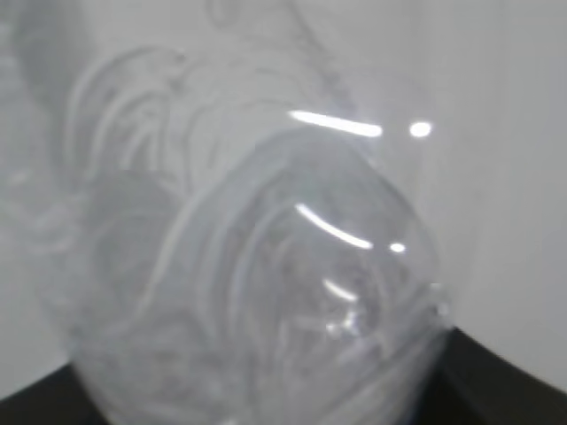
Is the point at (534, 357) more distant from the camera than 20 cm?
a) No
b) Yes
b
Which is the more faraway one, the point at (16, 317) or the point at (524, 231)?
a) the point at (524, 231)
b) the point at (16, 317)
a
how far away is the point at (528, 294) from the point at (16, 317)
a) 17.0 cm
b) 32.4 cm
b
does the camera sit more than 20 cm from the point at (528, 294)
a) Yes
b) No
a
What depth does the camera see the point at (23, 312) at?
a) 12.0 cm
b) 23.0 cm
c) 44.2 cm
b
